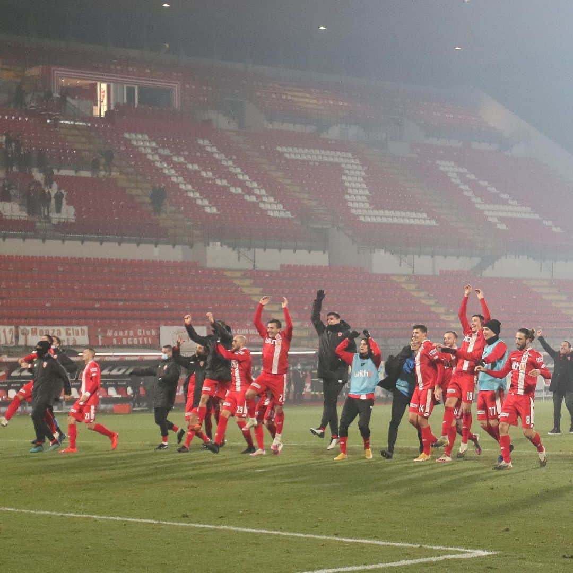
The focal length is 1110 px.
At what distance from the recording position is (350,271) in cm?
4738

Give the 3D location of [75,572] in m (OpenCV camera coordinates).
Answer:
(-1.52, 2.05, 7.92)

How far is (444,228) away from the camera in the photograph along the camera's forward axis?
177 ft

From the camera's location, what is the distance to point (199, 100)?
177ft

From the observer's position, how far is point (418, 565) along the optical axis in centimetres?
805

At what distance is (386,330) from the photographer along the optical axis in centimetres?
4375

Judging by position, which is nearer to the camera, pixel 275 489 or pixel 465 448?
pixel 275 489

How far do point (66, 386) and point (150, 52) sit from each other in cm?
3561

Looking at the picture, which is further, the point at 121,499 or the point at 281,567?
the point at 121,499

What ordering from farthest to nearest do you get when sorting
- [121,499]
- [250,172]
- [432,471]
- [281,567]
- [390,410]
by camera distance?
[250,172], [390,410], [432,471], [121,499], [281,567]

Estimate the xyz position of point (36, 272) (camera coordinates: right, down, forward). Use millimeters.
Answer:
(-8800, -476, 38875)

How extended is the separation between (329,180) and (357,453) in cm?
3830

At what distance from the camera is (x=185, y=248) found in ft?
146

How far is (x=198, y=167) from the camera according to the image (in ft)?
166

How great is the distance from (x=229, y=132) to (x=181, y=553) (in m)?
47.0

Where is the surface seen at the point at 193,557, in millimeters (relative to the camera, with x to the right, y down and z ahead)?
(-712, 2070, 8445)

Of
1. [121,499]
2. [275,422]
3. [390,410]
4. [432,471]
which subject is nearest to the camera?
[121,499]

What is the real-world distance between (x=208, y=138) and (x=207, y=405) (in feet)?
117

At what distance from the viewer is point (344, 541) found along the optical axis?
9117 millimetres

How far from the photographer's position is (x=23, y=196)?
4188 cm

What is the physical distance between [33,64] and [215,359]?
34025mm

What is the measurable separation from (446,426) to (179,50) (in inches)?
1523

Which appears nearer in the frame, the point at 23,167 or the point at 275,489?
the point at 275,489
